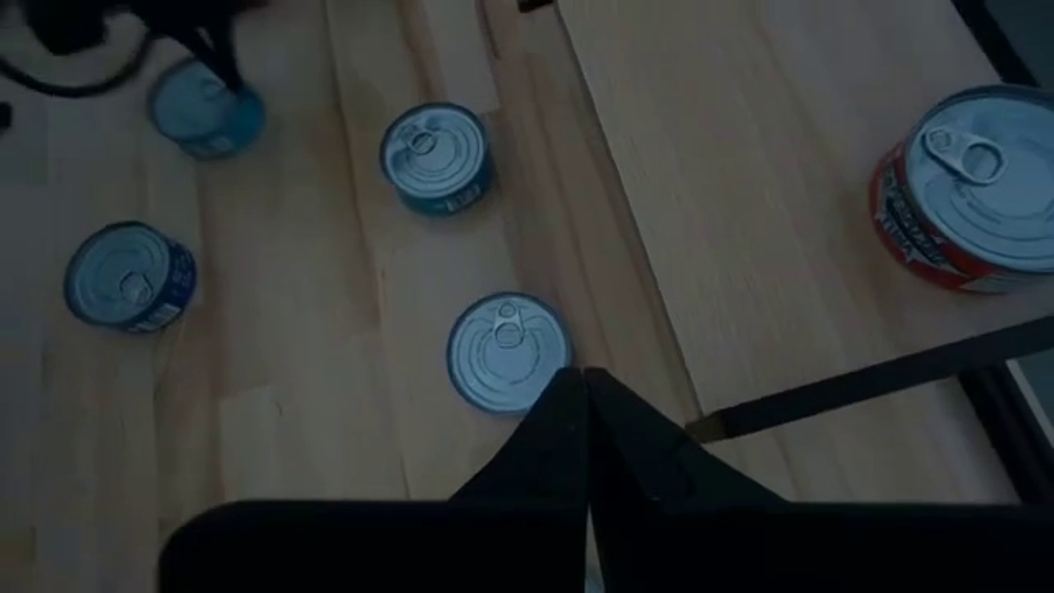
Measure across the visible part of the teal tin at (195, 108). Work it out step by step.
Real span ≈ 9.7 cm
Opposite edges: (154, 86), (254, 140)
Span in pixels = sqrt((254 - 154)^2 + (140 - 86)^2) = 114 px
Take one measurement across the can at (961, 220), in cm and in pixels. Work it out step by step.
Real span ≈ 8.7 cm
Opposite edges: (961, 93), (961, 289)
Span in pixels = 289 - 93 = 196 px
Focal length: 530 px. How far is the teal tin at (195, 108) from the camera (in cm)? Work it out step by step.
Distance from the camera = focal length * real span / span in pixels = 530 * 9.7 / 114 = 45.1 cm
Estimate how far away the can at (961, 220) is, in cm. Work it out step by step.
Distance from the camera = focal length * real span / span in pixels = 530 * 8.7 / 196 = 23.5 cm
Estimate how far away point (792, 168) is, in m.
0.264
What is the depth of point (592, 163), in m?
0.437
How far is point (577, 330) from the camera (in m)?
0.398
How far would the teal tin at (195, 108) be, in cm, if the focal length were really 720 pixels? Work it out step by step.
Distance from the camera = focal length * real span / span in pixels = 720 * 9.7 / 114 = 61.3 cm
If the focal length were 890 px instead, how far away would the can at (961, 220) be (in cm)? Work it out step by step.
Distance from the camera = focal length * real span / span in pixels = 890 * 8.7 / 196 = 39.5 cm
